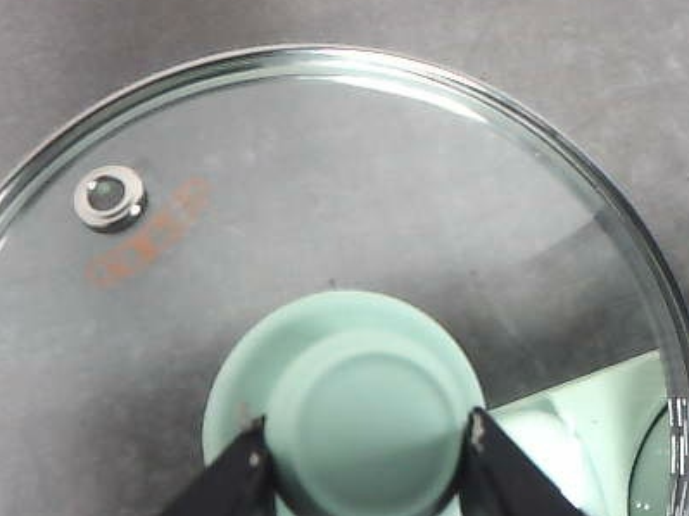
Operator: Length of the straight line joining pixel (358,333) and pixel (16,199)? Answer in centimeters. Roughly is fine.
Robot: Straight line: 8 centimeters.
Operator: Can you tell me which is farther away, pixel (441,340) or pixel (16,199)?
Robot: Pixel (16,199) is deeper.
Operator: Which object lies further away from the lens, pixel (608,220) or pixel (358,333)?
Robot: Probably pixel (608,220).
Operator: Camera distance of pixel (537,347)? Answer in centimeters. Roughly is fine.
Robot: Somewhere near 40 centimeters.
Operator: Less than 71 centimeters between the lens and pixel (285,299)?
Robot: Yes
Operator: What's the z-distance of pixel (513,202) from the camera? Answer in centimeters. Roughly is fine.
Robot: Roughly 42 centimeters from the viewpoint.
